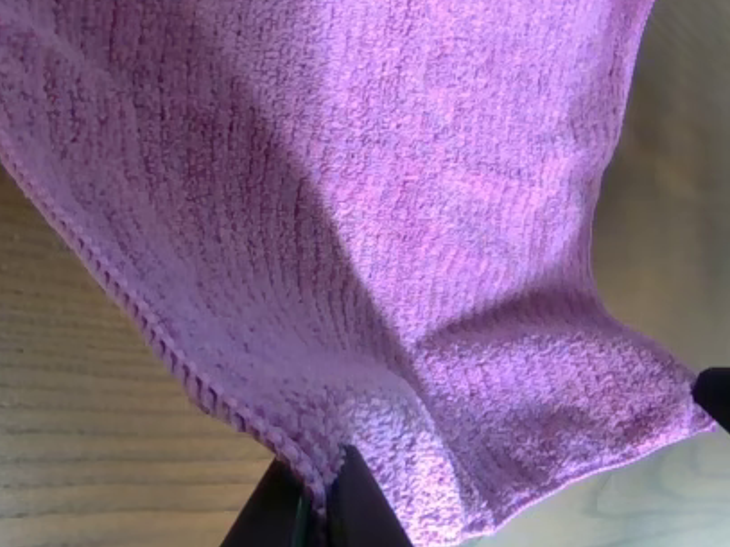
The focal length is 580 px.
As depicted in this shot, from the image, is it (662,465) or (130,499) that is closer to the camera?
(130,499)

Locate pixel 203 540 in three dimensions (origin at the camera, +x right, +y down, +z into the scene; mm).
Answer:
(-58, 96, 204)

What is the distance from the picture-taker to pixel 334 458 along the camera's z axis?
85 millimetres

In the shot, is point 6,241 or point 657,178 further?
point 657,178

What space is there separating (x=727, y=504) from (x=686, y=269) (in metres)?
0.353

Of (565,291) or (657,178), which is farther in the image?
(657,178)

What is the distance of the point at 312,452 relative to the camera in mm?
86

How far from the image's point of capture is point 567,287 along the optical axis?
12.10 inches

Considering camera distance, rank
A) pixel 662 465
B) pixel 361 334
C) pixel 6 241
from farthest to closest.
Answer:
pixel 662 465 > pixel 361 334 > pixel 6 241

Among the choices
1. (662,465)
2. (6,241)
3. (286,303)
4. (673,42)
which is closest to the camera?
(6,241)

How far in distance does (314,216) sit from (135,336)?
0.241ft

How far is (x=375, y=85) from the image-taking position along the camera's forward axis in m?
0.217

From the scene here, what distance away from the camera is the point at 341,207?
213 millimetres

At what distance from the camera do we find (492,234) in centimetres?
26.7

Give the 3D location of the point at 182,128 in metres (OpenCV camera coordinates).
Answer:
(-0.056, -0.044, 0.172)

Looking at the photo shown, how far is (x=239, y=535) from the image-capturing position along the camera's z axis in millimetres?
64

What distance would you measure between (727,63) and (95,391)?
479 millimetres

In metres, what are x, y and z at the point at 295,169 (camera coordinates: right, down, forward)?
(-0.024, -0.036, 0.198)

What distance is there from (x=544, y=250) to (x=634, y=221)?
0.431 ft

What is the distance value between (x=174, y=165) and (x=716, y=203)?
1.512 ft

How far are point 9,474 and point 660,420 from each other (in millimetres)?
257

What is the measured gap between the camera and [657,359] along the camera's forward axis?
0.897 feet

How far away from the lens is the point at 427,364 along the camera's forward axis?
242mm
